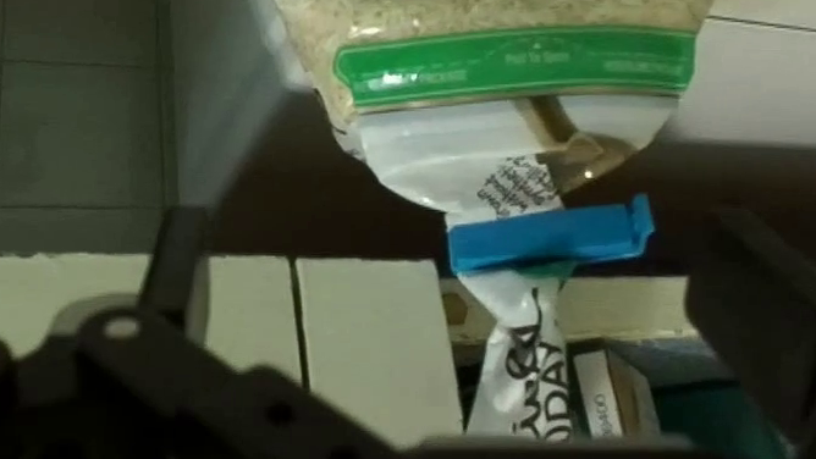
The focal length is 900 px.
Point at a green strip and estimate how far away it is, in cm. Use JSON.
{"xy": [535, 61], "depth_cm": 25.6}
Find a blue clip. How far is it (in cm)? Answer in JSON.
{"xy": [590, 236], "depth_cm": 26.1}
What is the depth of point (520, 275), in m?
0.256
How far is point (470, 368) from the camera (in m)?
0.290
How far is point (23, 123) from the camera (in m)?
0.600
